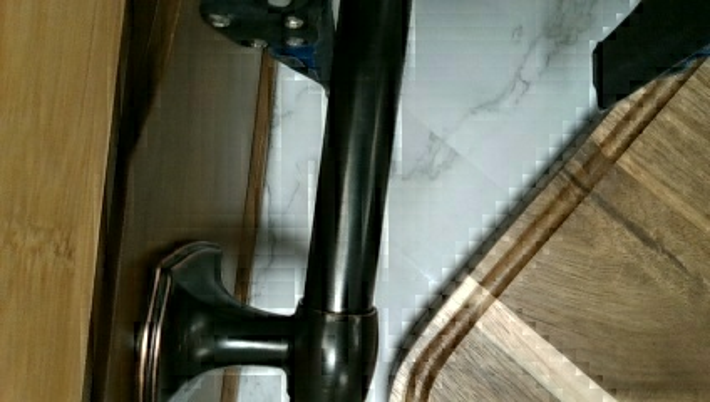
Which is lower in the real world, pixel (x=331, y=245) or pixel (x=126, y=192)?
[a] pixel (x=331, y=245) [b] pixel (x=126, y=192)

a

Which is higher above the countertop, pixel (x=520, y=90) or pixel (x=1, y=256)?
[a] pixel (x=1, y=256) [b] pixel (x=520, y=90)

a

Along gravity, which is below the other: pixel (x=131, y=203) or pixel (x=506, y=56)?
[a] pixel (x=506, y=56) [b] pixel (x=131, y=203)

a

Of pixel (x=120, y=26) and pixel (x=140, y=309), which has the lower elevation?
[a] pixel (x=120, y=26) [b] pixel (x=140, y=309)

b

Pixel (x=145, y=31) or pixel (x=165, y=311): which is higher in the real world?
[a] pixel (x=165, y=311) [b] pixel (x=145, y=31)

b

